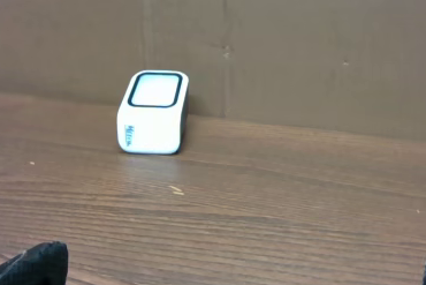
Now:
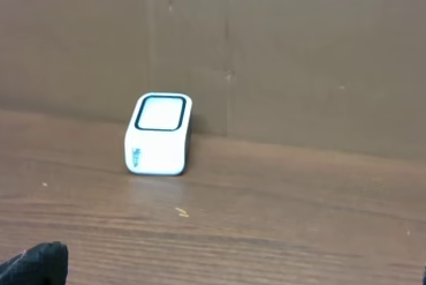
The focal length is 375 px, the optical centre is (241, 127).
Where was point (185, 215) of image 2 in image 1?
[180, 193]
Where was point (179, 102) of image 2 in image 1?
[174, 78]
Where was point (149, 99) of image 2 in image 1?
[143, 76]
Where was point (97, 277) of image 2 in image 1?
[82, 254]
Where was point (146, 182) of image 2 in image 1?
[139, 161]
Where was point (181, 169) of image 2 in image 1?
[176, 147]
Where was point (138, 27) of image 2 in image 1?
[132, 2]
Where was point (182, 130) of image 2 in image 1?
[178, 107]
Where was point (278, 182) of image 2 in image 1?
[278, 161]
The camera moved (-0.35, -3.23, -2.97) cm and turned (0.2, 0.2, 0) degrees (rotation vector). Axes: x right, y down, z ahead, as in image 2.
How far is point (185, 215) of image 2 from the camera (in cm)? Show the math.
Same point in image 1: (180, 193)
Lens distortion: small
Corrected for the turn = (180, 193) rotated by (-0.2, -0.2, 0) degrees = (179, 194)
Shift in y = 194 - 215 = -21 px
Pixels from centre = 194 - 127 = 67 px
Depth = (focal length · move down - pixels from centre · move ahead) / shift = (375 · (-3.23) - 67 · (-2.97)) / (-21) = (-1211.25 - (-198.99)) / (-21) = -1012.26 / (-21) = 48.2 cm
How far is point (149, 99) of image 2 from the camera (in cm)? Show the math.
Same point in image 1: (143, 76)
Lens distortion: small
Corrected for the turn = (143, 76) rotated by (-0.2, -0.2, 0) degrees = (142, 77)
Shift in y = 77 - 99 = -22 px
Pixels from centre = 77 - 127 = -50 px
Depth = (focal length · move down - pixels from centre · move ahead) / shift = (375 · (-3.23) - (-50) · (-2.97)) / (-22) = (-1211.25 - 148.5) / (-22) = -1359.75 / (-22) = 61.8 cm
